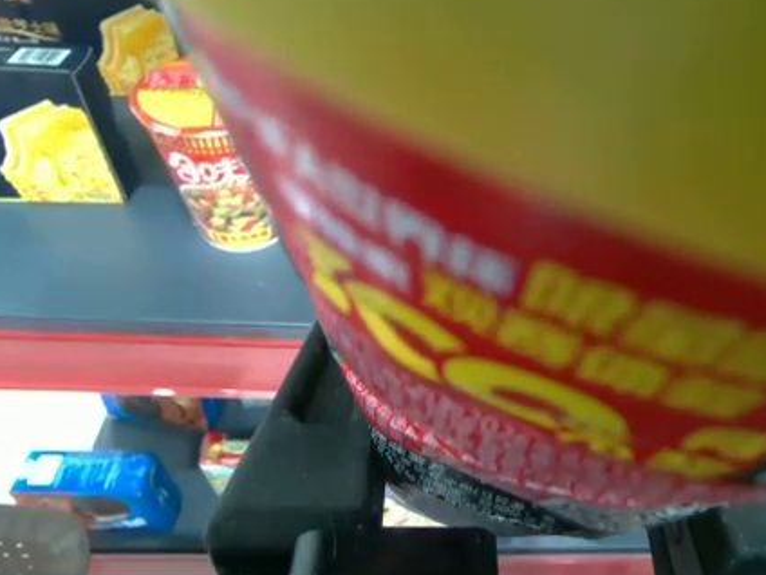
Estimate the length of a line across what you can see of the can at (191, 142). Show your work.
Real span: about 12.0 cm
Edge pixels: (152, 71), (250, 250)
Apparent span = sqrt((250 - 152)^2 + (250 - 71)^2) = 204 px
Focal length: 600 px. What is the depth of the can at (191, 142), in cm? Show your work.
Depth = focal length * real span / apparent span = 600 * 12.0 / 204 = 35.3 cm
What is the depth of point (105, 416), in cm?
68.3
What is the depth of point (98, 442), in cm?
66.5
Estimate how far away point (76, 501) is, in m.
0.57
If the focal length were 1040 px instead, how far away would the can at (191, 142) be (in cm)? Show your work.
Depth = focal length * real span / apparent span = 1040 * 12.0 / 204 = 61.2 cm
